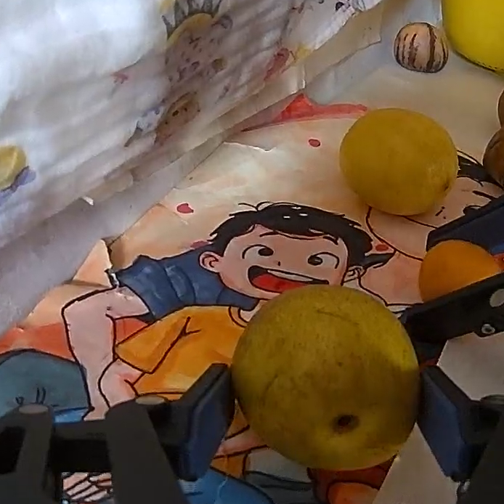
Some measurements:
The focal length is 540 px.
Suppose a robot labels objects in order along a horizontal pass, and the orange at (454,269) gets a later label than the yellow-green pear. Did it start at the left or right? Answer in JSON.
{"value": "left"}
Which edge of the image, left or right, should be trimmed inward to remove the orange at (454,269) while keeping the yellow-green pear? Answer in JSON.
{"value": "right"}
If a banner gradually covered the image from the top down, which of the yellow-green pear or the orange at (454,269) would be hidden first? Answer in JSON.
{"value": "the orange"}
